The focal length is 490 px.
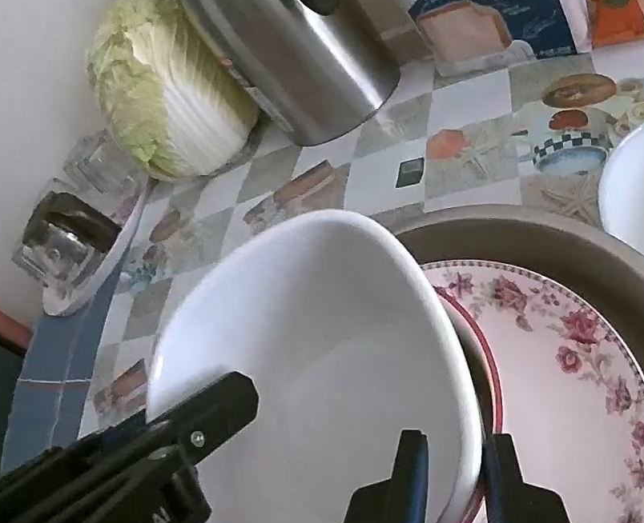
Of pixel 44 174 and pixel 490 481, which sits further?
pixel 44 174

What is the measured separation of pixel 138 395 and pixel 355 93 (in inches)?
12.63

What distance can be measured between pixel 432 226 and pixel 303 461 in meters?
0.12

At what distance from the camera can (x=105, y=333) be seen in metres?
0.51

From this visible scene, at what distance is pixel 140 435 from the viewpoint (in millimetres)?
125

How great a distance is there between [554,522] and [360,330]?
0.10m

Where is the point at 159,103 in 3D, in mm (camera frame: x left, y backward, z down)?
(157, -428, -147)

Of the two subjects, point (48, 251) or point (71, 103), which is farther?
point (71, 103)

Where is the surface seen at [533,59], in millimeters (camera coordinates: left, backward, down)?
(-154, -337, -163)

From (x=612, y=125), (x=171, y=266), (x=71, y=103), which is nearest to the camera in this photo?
(x=612, y=125)

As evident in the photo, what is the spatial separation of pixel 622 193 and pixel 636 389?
0.318 ft

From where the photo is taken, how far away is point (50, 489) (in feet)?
0.45

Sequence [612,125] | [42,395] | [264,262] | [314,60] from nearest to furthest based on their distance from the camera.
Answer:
1. [264,262]
2. [612,125]
3. [314,60]
4. [42,395]

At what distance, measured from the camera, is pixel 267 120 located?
535mm

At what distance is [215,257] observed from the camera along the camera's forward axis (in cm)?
44.0

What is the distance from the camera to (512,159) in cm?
29.9

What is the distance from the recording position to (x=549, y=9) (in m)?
0.29

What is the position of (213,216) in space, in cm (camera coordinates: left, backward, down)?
(10.9, -48.2, -4.6)

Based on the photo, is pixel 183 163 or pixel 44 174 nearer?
pixel 183 163

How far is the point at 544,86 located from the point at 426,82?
0.370 feet

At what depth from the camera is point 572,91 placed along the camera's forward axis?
299 millimetres

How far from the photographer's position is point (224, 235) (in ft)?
1.48

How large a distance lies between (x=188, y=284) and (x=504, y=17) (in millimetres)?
346
